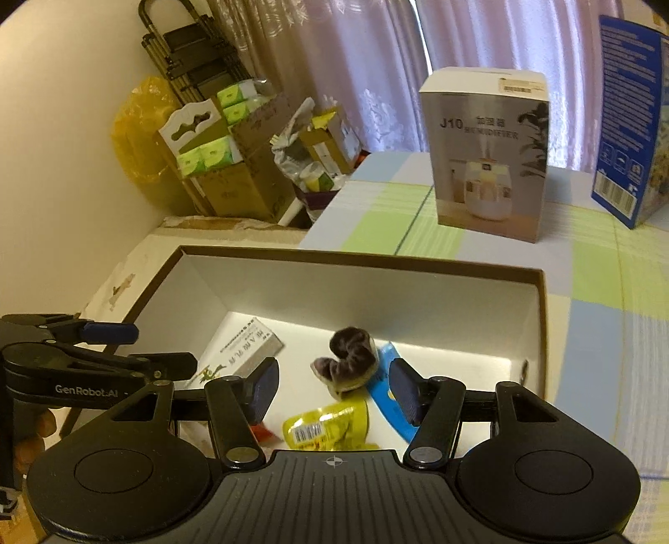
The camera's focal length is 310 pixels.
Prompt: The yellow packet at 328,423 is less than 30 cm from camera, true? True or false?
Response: True.

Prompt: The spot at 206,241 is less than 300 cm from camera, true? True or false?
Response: True.

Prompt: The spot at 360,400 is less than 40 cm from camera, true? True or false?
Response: True.

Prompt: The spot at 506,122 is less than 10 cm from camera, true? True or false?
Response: False.

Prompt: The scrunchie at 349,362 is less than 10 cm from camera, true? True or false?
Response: False.

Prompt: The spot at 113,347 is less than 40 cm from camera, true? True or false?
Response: True.

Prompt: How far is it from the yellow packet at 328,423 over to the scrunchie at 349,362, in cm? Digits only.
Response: 5.8

